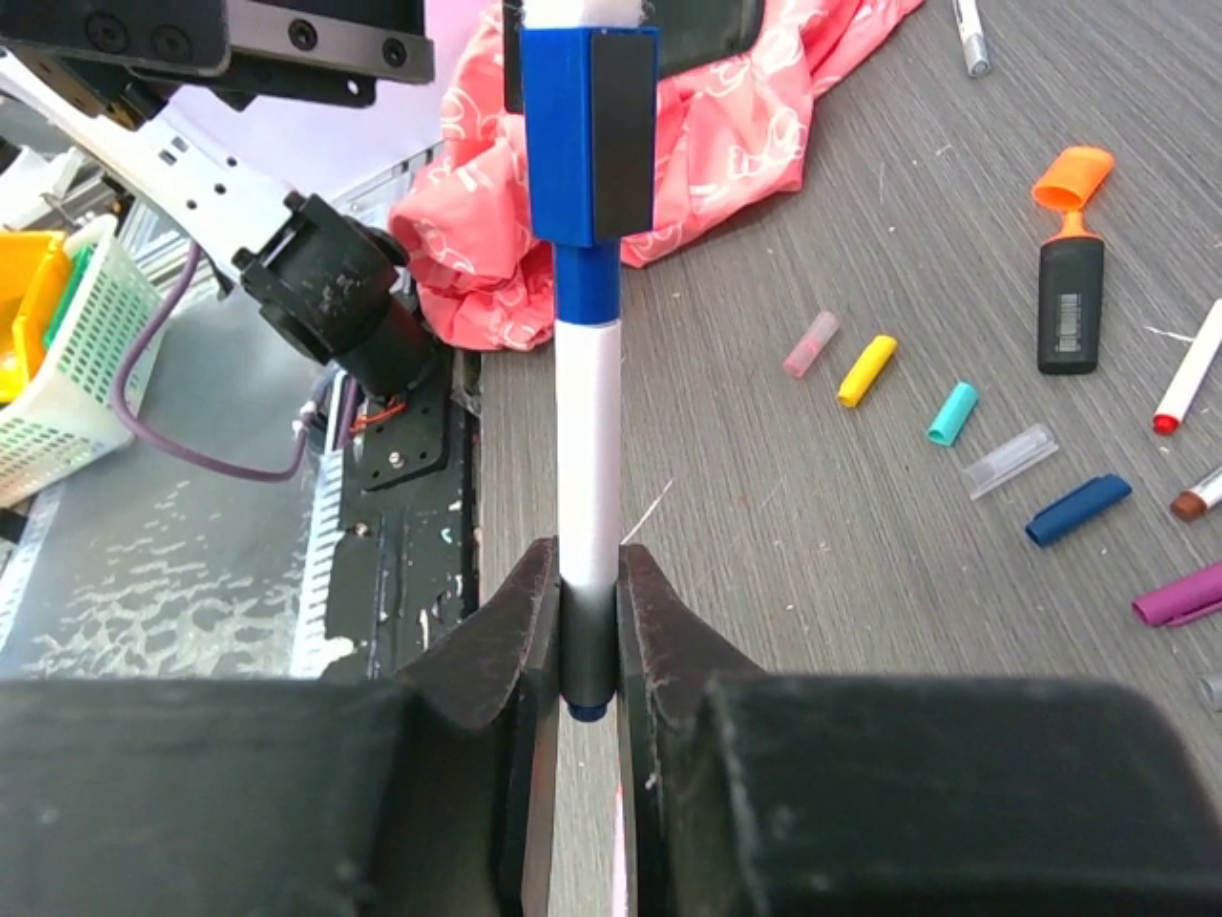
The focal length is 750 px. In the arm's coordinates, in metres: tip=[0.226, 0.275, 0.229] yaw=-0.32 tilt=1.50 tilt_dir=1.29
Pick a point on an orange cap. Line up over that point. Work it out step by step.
Orange cap: at (1079, 170)
Where the gripper would land: (796, 786)
Offset right in the image ≈ 0.195 m
Offset up in the image ≈ 0.280 m
Image right, in the arm's axes = (cos(yaw), sin(yaw)) = (cos(-0.32), sin(-0.32)) = (0.949, -0.315)
Image up, in the arm's axes = (-sin(yaw), cos(yaw)) = (0.315, 0.949)
Move = offset right · image right + offset up · image up = 0.195 · (0.949, -0.315) + 0.280 · (0.315, 0.949) = (0.273, 0.204) m
Target = tip + move = (0.226, 0.275) + (0.273, 0.204) = (0.499, 0.479) m
Length of the move = √(0.273² + 0.204²) = 0.341 m
Already lined up (within 0.02 m)? 0.341 ≥ 0.02, so no
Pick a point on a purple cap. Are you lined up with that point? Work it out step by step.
Purple cap: at (1194, 597)
Where the gripper would land: (796, 786)
Offset right in the image ≈ 0.159 m
Offset up in the image ≈ 0.051 m
Image right, in the arm's axes = (cos(yaw), sin(yaw)) = (cos(-0.32), sin(-0.32)) = (0.949, -0.315)
Image up, in the arm's axes = (-sin(yaw), cos(yaw)) = (0.315, 0.949)
Move = offset right · image right + offset up · image up = 0.159 · (0.949, -0.315) + 0.051 · (0.315, 0.949) = (0.167, -0.002) m
Target = tip + move = (0.226, 0.275) + (0.167, -0.002) = (0.393, 0.273) m
Length of the move = √(0.167² + (-0.002)²) = 0.167 m
Lined up (within 0.02 m)? 0.167 ≥ 0.02, so no
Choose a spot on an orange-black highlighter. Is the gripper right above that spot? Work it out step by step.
Orange-black highlighter: at (1072, 256)
Where the gripper would land: (796, 786)
Offset right in the image ≈ 0.172 m
Offset up in the image ≈ 0.224 m
Image right, in the arm's axes = (cos(yaw), sin(yaw)) = (cos(-0.32), sin(-0.32)) = (0.949, -0.315)
Image up, in the arm's axes = (-sin(yaw), cos(yaw)) = (0.315, 0.949)
Move = offset right · image right + offset up · image up = 0.172 · (0.949, -0.315) + 0.224 · (0.315, 0.949) = (0.234, 0.158) m
Target = tip + move = (0.226, 0.275) + (0.234, 0.158) = (0.460, 0.433) m
Length of the move = √(0.234² + 0.158²) = 0.282 m
Lined up (within 0.02 m)? 0.282 ≥ 0.02, so no
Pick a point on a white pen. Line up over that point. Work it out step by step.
White pen: at (1169, 415)
Where the gripper would land: (796, 786)
Offset right in the image ≈ 0.180 m
Offset up in the image ≈ 0.129 m
Image right, in the arm's axes = (cos(yaw), sin(yaw)) = (cos(-0.32), sin(-0.32)) = (0.949, -0.315)
Image up, in the arm's axes = (-sin(yaw), cos(yaw)) = (0.315, 0.949)
Move = offset right · image right + offset up · image up = 0.180 · (0.949, -0.315) + 0.129 · (0.315, 0.949) = (0.211, 0.066) m
Target = tip + move = (0.226, 0.275) + (0.211, 0.066) = (0.437, 0.341) m
Length of the move = √(0.211² + 0.066²) = 0.221 m
Already lined up (within 0.02 m)? 0.221 ≥ 0.02, so no
